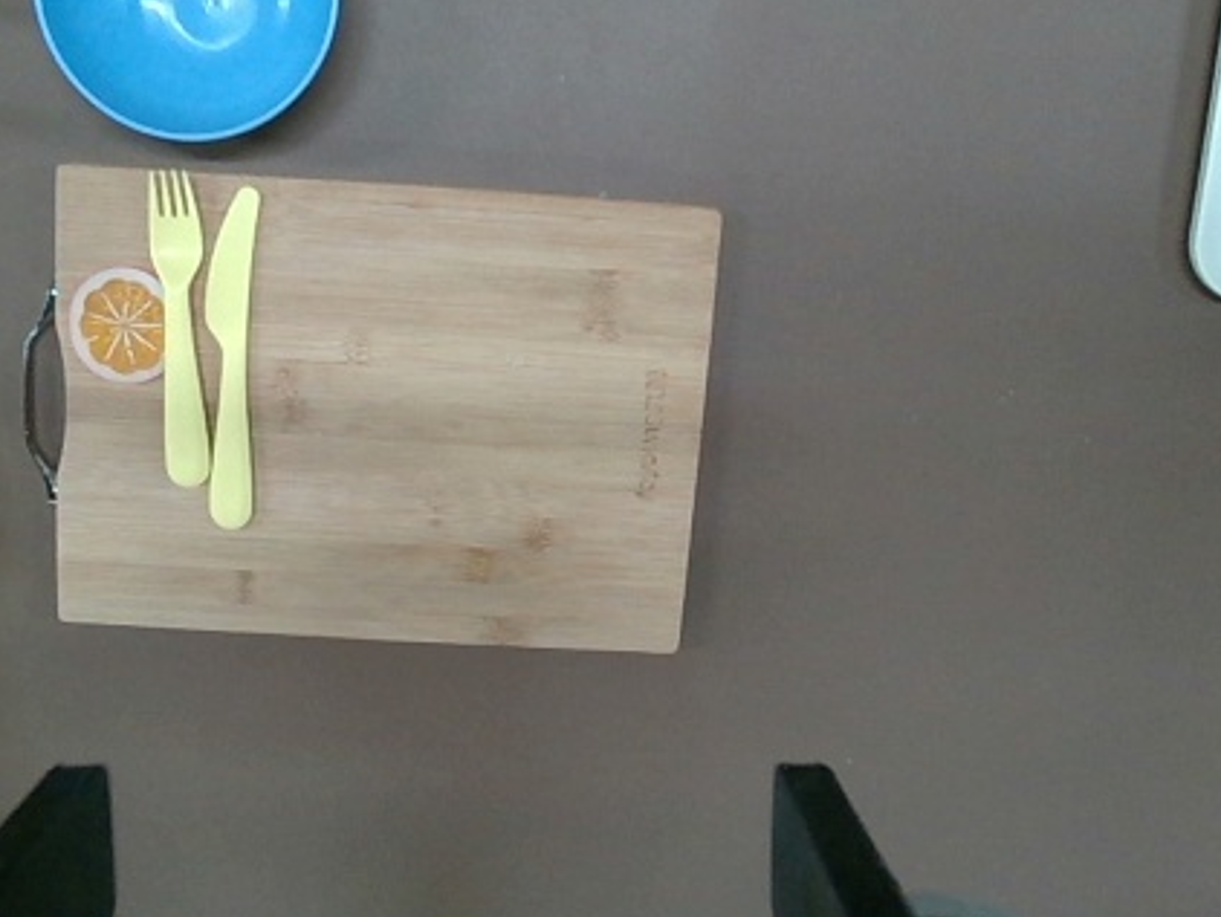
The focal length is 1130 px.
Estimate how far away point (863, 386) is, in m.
0.595
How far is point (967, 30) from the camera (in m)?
0.566
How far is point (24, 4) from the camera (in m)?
0.545
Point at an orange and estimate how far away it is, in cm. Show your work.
Pixel: (117, 316)
Opposite edges: (117, 267), (117, 380)
Size in pixels = 380 - 267 = 113 px
Physical size ≈ 5.6 cm
Distance = focal length · physical size / size in pixels = 1130 · 5.6 / 113 = 56.0 cm
